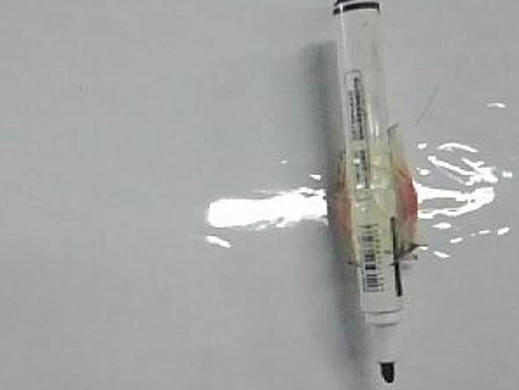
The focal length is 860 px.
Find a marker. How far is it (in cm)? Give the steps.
Position in the image: (374, 207)
Edges: (336, 183), (411, 183)
Size in pixels = 411 - 336 = 75 px
Actual size ≈ 2.6 cm
Depth = focal length * actual size / size in pixels = 860 * 2.6 / 75 = 29.8 cm
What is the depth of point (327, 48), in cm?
31.9
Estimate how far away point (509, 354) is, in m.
0.320
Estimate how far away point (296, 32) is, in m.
0.319
